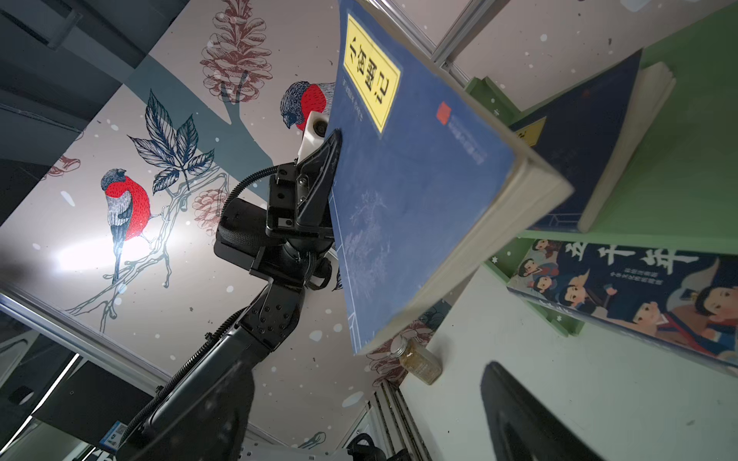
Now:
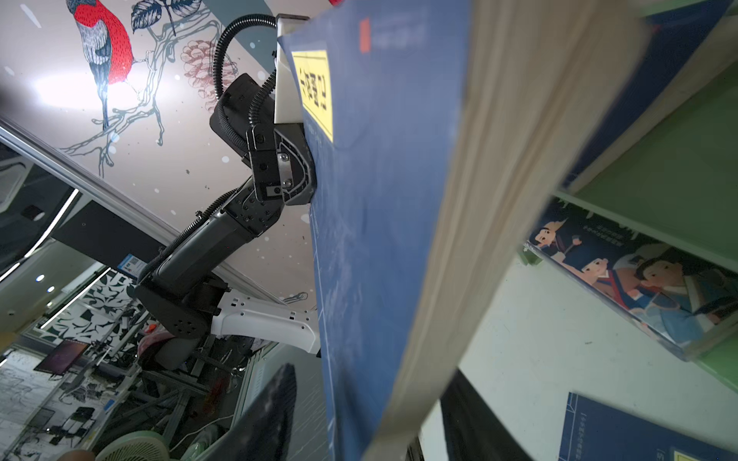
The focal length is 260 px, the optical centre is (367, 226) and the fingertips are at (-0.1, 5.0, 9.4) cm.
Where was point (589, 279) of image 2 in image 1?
[647, 329]
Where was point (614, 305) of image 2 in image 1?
[694, 355]
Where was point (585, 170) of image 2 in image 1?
[586, 208]
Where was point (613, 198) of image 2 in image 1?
[628, 224]
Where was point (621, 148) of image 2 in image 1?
[611, 180]
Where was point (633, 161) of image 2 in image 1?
[628, 187]
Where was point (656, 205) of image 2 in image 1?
[676, 218]
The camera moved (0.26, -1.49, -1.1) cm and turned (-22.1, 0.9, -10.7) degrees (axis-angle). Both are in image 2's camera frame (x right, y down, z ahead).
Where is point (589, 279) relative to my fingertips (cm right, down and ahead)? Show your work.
In image 1: (647, 329)
Lens distortion: small, but non-square pixels can throw off triangulation
Estimated depth ~ 25.4 cm
Right of the camera ~ 21.7 cm
Down from the camera ~ 4.9 cm
From the fingertips = (right, down, depth) - fingertips = (21.7, 4.9, 25.4) - (-0.1, 5.0, 9.4) = (21.8, -0.1, 16.0) cm
If I closed now, would that point be between the fingertips? no
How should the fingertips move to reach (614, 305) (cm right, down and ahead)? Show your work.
In image 1: (694, 355)
Lens distortion: small
Without the rotation = (694, 355) rotated by (22.1, -0.9, 10.7) degrees = (625, 292)
Disparity in y = 292 - 305 = -13 px
Pixels from centre = 292 - 226 = 66 px
Depth = (focal length * move down - pixels from centre * move ahead) / disparity = (260 * (-1.49) - 66 * (-1.1)) / (-13) = (-387.4 - (-72.6)) / (-13) = -314.8 / (-13) = 24.2 cm
Right of the camera ~ 23.0 cm
Down from the camera ~ 6.9 cm
From the fingertips = (right, down, depth) - fingertips = (23.0, 6.9, 24.2) - (-0.1, 5.0, 9.4) = (23.1, 1.9, 14.8) cm
If I closed now, would that point be between the fingertips? no
